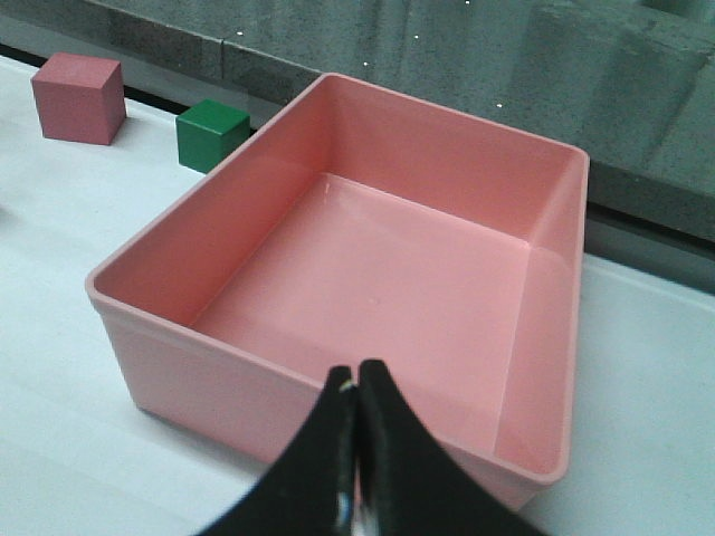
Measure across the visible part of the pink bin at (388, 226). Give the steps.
Actual size: about 24.6 cm
Edge pixels: (134, 237), (575, 319)
Size in the image = sqrt((575 - 134)^2 + (319 - 237)^2) = 449 px
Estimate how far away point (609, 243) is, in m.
0.519
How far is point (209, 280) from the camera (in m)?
0.383
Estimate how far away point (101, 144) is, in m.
0.527
